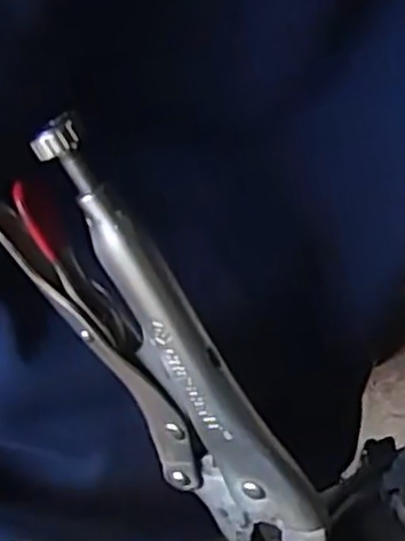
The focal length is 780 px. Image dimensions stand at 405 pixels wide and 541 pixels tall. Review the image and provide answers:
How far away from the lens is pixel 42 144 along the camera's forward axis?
213 millimetres

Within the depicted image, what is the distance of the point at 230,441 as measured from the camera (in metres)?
0.25

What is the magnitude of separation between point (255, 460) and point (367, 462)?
98 mm

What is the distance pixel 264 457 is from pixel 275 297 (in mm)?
65

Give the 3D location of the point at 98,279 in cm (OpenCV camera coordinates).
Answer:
(-3.4, 0.3, 25.3)

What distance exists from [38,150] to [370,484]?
0.21 meters

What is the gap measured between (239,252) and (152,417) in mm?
67

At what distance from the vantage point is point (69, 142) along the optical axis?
0.21 meters

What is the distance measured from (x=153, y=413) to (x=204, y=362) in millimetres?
32

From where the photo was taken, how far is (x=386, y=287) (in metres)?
0.30

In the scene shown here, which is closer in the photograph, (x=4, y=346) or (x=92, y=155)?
(x=92, y=155)

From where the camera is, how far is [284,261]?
288 mm

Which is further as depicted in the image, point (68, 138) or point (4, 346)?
point (4, 346)

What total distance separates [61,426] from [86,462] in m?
0.02

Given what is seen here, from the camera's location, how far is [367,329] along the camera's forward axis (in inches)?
12.01

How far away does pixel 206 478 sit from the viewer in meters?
0.28

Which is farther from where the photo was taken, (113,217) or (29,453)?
(29,453)

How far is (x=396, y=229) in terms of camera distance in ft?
0.93

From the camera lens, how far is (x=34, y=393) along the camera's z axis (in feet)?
0.89

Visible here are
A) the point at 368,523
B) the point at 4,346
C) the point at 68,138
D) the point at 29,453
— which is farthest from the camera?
the point at 368,523

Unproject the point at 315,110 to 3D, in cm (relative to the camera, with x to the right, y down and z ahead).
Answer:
(3.5, -5.0, 25.7)

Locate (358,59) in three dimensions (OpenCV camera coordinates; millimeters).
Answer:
(46, -63, 246)

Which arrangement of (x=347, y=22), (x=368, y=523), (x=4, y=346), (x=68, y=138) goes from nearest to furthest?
(x=68, y=138) < (x=347, y=22) < (x=4, y=346) < (x=368, y=523)
